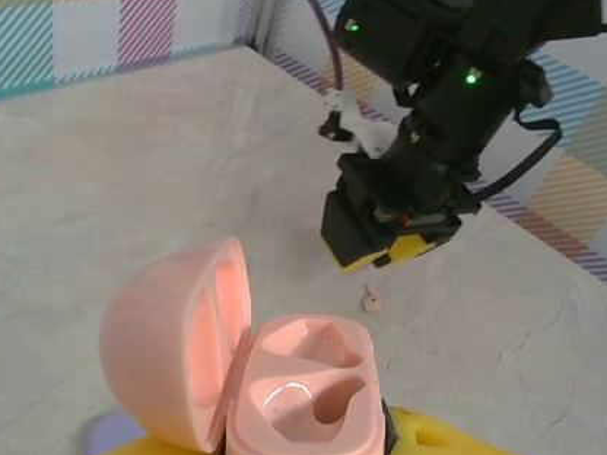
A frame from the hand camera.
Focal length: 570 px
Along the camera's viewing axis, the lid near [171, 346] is 6.9 cm out.
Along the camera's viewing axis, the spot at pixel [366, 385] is 7.9 cm out.
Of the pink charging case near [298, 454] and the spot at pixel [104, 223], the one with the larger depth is the spot at pixel [104, 223].
